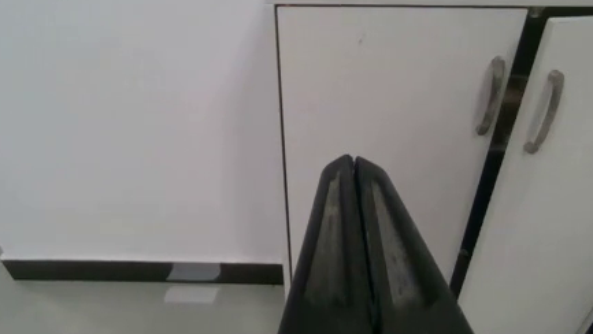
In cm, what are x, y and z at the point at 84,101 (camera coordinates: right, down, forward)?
(-31.4, -9.6, 68.6)

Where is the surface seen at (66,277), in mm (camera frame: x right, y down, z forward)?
(-489, 236, 964)

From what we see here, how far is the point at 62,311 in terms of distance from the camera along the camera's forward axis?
91.1 centimetres

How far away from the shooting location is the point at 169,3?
585mm

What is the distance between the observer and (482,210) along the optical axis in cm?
52.9

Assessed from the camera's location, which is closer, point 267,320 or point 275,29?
point 275,29

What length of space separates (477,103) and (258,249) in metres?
0.58

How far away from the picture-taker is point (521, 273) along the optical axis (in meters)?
0.59

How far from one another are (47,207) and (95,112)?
26.2cm

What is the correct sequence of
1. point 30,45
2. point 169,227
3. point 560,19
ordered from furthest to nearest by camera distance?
point 169,227
point 30,45
point 560,19

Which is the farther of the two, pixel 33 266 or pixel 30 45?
pixel 33 266

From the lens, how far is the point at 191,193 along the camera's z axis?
0.81 metres

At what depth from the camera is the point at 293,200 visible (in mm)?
511

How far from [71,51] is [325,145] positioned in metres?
0.40

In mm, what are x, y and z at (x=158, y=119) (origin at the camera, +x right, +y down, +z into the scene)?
(-210, -71, 703)

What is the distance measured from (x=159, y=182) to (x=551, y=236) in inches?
24.17

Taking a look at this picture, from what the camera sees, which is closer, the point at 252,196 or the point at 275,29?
the point at 275,29

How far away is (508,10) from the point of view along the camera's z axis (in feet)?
1.29

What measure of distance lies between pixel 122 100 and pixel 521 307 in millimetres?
665

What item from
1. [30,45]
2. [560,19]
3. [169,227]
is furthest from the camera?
[169,227]

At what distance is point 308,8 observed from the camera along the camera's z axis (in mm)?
395

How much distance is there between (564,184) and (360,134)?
249 mm

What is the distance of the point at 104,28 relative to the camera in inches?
23.97
